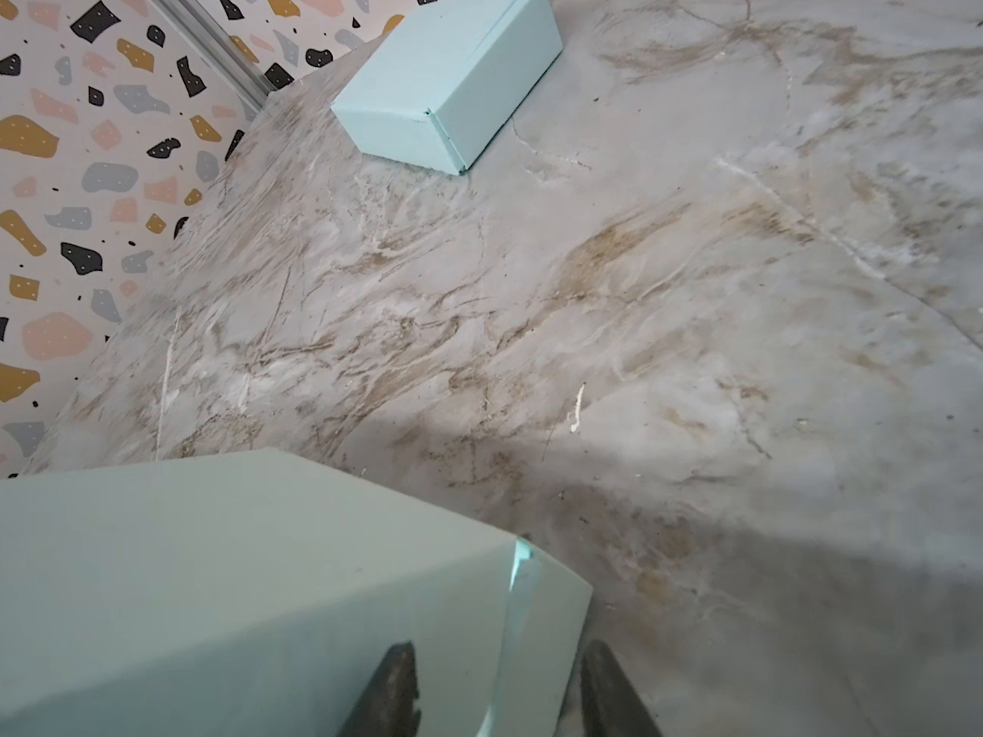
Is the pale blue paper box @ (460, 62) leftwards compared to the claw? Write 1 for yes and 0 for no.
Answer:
1
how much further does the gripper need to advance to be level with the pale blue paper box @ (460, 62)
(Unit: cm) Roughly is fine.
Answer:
28
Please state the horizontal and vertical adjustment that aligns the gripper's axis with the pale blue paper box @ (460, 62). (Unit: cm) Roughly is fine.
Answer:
2 left, then 11 up
